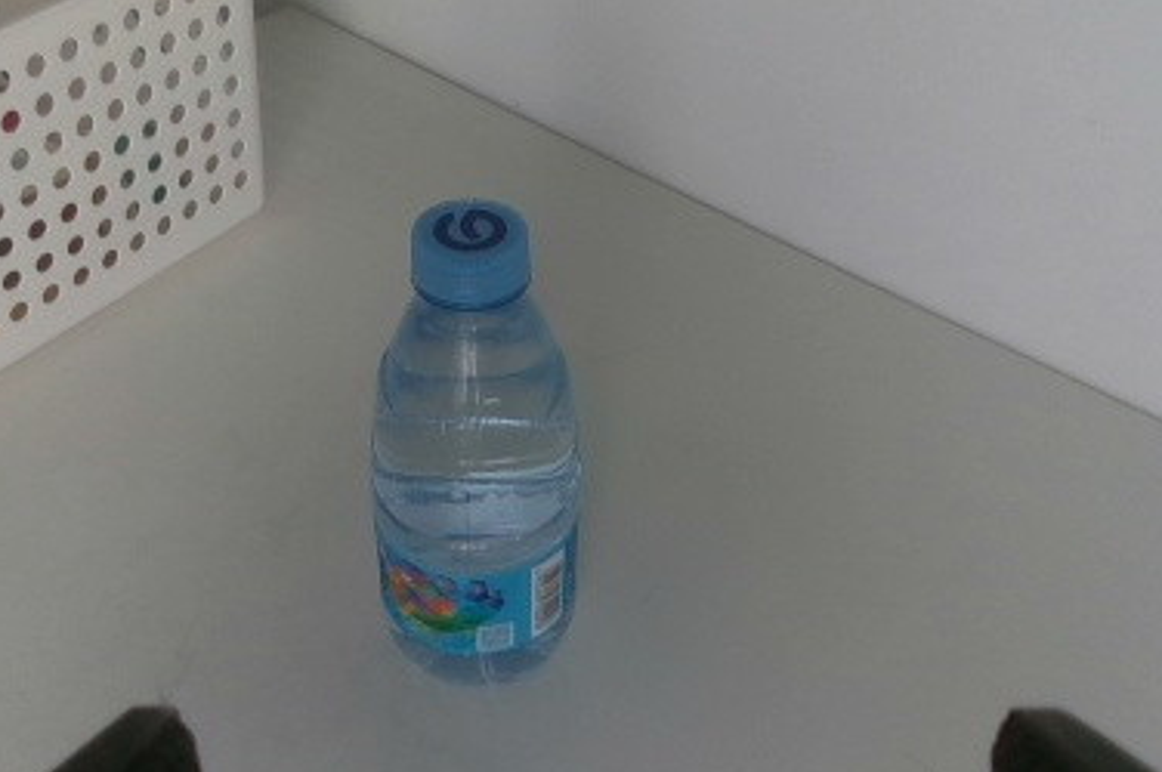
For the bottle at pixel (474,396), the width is 5.9 cm.
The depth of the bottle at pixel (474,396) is 38.5 cm.
